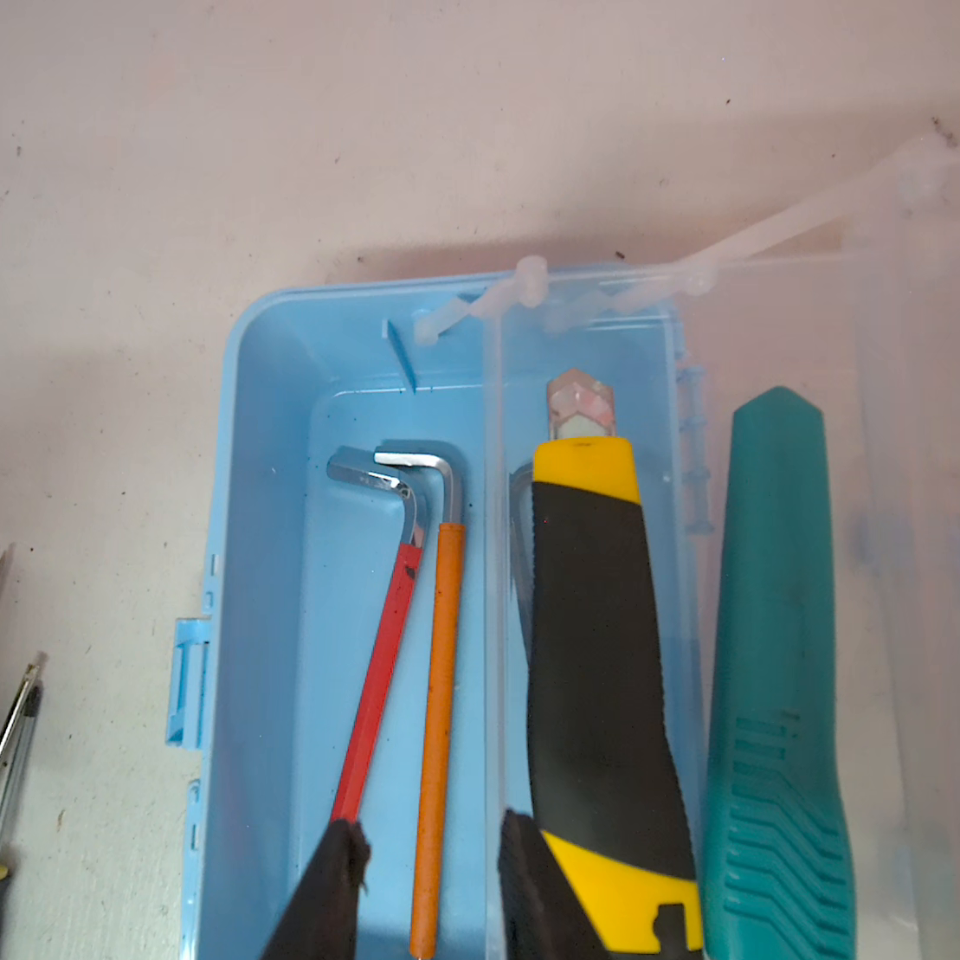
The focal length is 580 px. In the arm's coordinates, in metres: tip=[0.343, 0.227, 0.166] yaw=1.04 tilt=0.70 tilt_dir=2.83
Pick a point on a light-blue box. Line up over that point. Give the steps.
Light-blue box: pixel (307, 673)
Spot straight below the gripper: (480, 728)
Offset right in the image ≈ -0.076 m
Offset up in the image ≈ 0.020 m
Image right, in the arm's axes = (cos(yaw), sin(yaw)) = (cos(1.04), sin(1.04)) = (0.506, 0.862)
Image up, in the arm's axes = (-sin(yaw), cos(yaw)) = (-0.862, 0.506)
Move = offset right × image right + offset up × image up = -0.076 × (0.506, 0.862) + 0.020 × (-0.862, 0.506) = (-0.056, -0.055) m
Goal = tip + move = (0.343, 0.227) + (-0.056, -0.055) = (0.287, 0.172) m
Length of the move = √((-0.056)² + (-0.055)²) = 0.078 m
Lined up already (within 0.02 m)? 0.078 ≥ 0.02, so no
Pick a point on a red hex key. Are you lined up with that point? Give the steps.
Red hex key: pixel (383, 647)
Spot straight below the gripper: (480, 728)
Offset right in the image ≈ -0.040 m
Offset up in the image ≈ 0.031 m
Image right, in the arm's axes = (cos(yaw), sin(yaw)) = (cos(1.04), sin(1.04)) = (0.506, 0.862)
Image up, in the arm's axes = (-sin(yaw), cos(yaw)) = (-0.862, 0.506)
Move = offset right × image right + offset up × image up = -0.040 × (0.506, 0.862) + 0.031 × (-0.862, 0.506) = (-0.047, -0.019) m
Goal = tip + move = (0.343, 0.227) + (-0.047, -0.019) = (0.296, 0.208) m
Length of the move = √((-0.047)² + (-0.019)²) = 0.051 m
Lined up (within 0.02 m)? 0.051 ≥ 0.02, so no
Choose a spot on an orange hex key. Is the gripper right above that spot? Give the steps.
Orange hex key: pixel (437, 719)
Spot straight below the gripper: (480, 728)
Offset right in the image ≈ -0.017 m
Offset up in the image ≈ 0.004 m
Image right, in the arm's axes = (cos(yaw), sin(yaw)) = (cos(1.04), sin(1.04)) = (0.506, 0.862)
Image up, in the arm's axes = (-sin(yaw), cos(yaw)) = (-0.862, 0.506)
Move = offset right × image right + offset up × image up = -0.017 × (0.506, 0.862) + 0.004 × (-0.862, 0.506) = (-0.012, -0.013) m
Goal = tip + move = (0.343, 0.227) + (-0.012, -0.013) = (0.331, 0.214) m
Length of the move = √((-0.012)² + (-0.013)²) = 0.018 m
Lined up (within 0.02 m)? 0.018 < 0.02, so yes
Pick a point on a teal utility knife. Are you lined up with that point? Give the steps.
Teal utility knife: pixel (775, 673)
Spot straight below the gripper: (480, 728)
Offset right in the image ≈ 0.082 m
Offset up in the image ≈ 0.024 m
Image right, in the arm's axes = (cos(yaw), sin(yaw)) = (cos(1.04), sin(1.04)) = (0.506, 0.862)
Image up, in the arm's axes = (-sin(yaw), cos(yaw)) = (-0.862, 0.506)
Move = offset right × image right + offset up × image up = 0.082 × (0.506, 0.862) + 0.024 × (-0.862, 0.506) = (0.021, 0.083) m
Goal = tip + move = (0.343, 0.227) + (0.021, 0.083) = (0.364, 0.310) m
Length of the move = √(0.021² + 0.083²) = 0.086 m
Lined up (within 0.02 m)? 0.086 ≥ 0.02, so no
